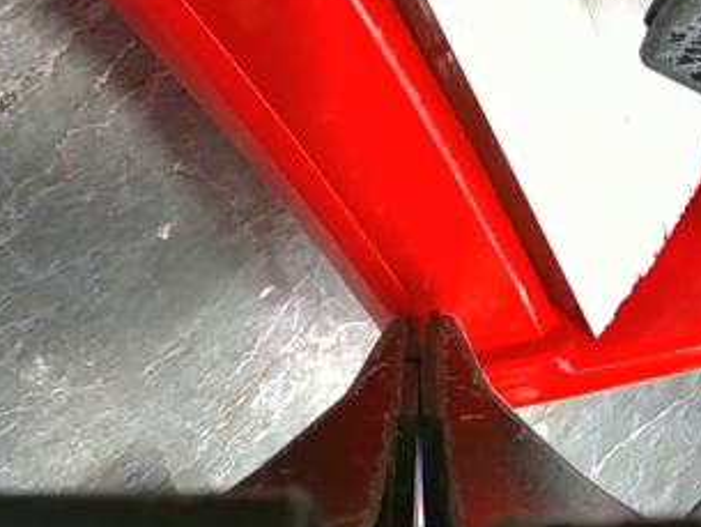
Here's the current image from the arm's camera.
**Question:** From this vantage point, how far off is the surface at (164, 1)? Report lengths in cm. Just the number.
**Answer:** 9.8

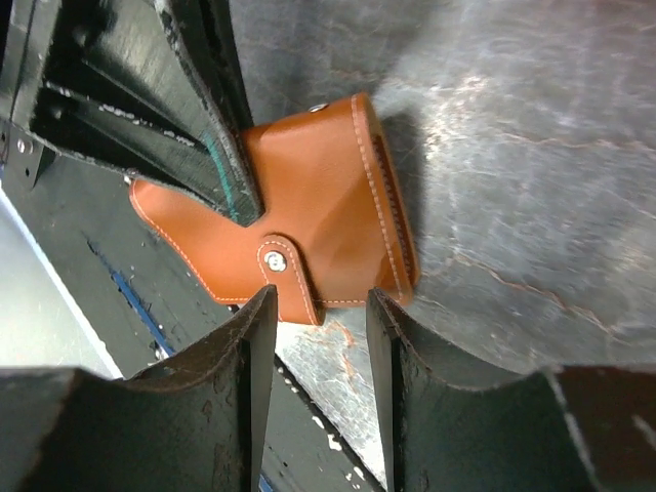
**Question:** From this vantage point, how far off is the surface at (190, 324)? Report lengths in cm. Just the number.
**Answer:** 22.9

